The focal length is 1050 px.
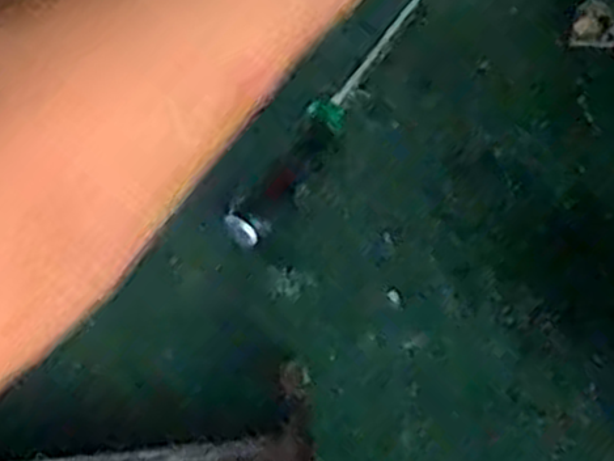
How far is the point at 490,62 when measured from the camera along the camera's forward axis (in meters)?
0.725

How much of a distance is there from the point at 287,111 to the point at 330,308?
13.9 cm

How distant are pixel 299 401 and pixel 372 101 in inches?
8.64

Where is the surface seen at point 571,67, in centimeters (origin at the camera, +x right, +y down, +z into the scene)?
(18.6, -11.5, 72.4)

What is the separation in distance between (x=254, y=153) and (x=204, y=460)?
20.1 cm

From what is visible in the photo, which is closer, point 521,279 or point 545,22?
point 521,279

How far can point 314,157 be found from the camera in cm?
67.9

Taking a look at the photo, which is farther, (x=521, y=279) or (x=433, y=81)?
(x=433, y=81)

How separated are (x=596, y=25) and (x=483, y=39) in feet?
0.275

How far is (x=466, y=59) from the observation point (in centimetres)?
72.6

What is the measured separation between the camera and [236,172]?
664 mm

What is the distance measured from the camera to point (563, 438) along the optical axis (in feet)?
1.935

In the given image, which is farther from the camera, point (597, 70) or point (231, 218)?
point (597, 70)

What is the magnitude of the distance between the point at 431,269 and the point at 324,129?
11.8cm

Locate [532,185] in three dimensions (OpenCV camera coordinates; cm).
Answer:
(14.8, -3.0, 68.5)

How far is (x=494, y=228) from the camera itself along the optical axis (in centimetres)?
67.0

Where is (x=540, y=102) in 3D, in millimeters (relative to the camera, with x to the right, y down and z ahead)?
(161, -88, 712)

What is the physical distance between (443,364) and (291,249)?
0.374ft

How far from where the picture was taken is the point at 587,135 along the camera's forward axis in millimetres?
699

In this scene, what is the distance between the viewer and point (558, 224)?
0.670m

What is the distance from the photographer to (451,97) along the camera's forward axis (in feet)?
2.337
